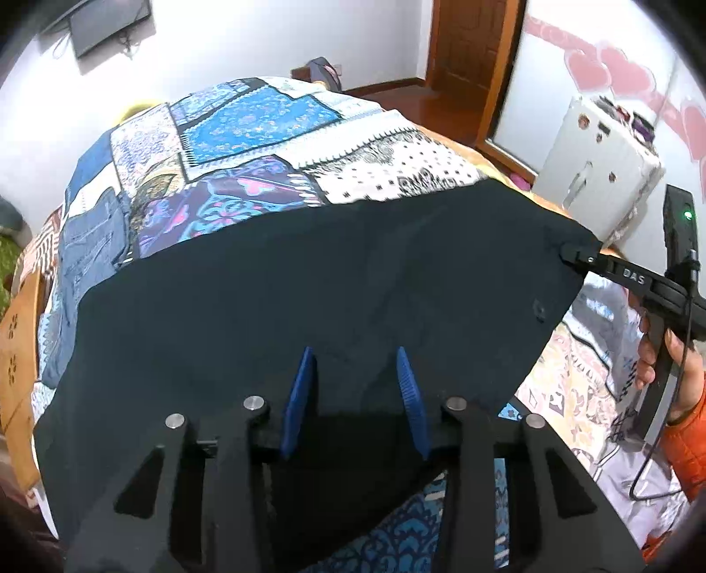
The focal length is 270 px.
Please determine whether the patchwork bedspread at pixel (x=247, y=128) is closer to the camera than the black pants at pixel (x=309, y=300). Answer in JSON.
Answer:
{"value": false}
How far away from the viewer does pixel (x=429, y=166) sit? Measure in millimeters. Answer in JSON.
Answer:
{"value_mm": 313}
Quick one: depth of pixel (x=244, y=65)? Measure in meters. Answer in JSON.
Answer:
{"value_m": 1.002}
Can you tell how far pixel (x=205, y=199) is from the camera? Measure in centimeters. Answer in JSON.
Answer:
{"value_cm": 24.3}
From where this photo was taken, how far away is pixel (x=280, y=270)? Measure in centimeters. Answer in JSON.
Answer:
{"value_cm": 15.7}
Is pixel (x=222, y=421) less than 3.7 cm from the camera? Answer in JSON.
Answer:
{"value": false}
